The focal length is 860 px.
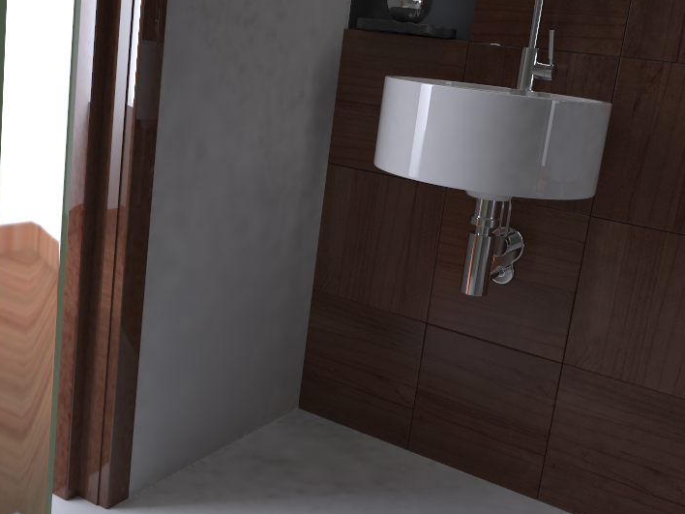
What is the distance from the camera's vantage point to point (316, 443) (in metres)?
2.03

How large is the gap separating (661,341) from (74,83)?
5.09 ft

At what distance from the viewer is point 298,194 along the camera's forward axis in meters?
1.97

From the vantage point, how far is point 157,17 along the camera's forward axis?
57.1 inches

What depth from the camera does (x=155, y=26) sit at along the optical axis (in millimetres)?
1453

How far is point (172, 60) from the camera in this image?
151 centimetres

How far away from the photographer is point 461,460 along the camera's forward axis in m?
1.99

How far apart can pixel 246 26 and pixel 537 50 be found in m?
0.58

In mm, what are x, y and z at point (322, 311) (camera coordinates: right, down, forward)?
(-50, 133, 2124)

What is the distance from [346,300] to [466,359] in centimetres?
33

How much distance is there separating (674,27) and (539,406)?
2.67 ft

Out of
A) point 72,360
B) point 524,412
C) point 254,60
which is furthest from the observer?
point 524,412

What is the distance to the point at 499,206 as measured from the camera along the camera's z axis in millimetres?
1694

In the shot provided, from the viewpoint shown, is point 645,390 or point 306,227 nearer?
point 645,390

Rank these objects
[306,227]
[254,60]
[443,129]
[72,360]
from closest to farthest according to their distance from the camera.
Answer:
[443,129], [72,360], [254,60], [306,227]

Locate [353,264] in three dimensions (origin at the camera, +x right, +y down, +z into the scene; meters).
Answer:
(0.03, 0.02, 2.06)

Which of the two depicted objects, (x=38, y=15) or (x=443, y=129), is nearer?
(x=38, y=15)

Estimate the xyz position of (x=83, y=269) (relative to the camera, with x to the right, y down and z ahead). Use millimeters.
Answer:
(-472, 23, 1546)

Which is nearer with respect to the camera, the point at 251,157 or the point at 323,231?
the point at 251,157

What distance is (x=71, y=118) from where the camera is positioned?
39cm

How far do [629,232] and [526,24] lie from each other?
47 cm

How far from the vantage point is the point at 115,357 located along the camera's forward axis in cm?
157

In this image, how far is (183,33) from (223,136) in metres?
0.24
